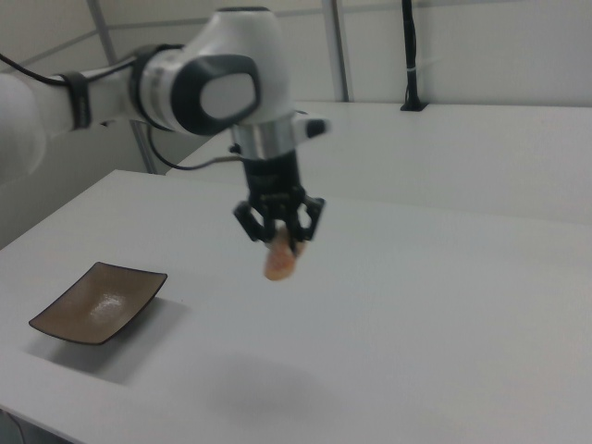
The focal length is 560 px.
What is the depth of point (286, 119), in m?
0.707
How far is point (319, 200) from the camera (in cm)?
78.1
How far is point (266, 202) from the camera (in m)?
0.781
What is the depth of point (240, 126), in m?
0.701
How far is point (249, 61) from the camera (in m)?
0.646
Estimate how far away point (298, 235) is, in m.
0.802
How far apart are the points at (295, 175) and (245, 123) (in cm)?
10.3
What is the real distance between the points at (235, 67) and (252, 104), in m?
0.049
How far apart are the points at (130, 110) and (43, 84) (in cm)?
11.7
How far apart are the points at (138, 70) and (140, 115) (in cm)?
5.5
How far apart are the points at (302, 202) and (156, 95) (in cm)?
24.4
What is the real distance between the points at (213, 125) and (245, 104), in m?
0.045
